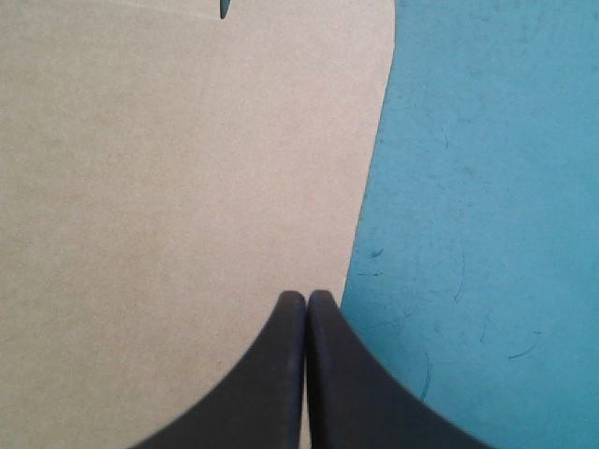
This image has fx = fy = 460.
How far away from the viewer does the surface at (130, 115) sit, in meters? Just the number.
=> 0.265
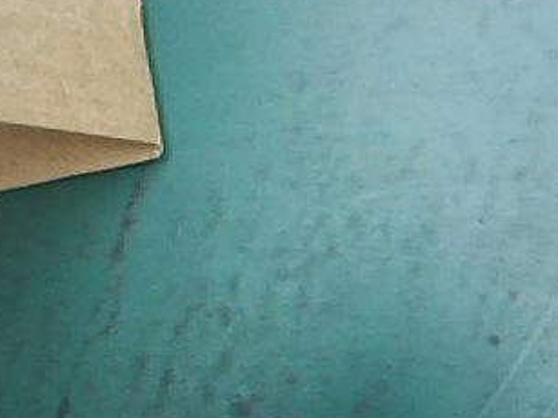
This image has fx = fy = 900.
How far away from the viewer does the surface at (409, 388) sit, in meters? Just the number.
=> 0.175
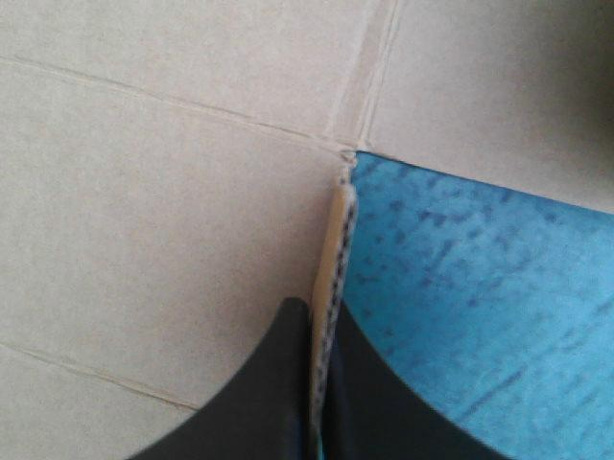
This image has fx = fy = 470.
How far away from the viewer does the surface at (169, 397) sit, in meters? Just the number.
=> 0.160
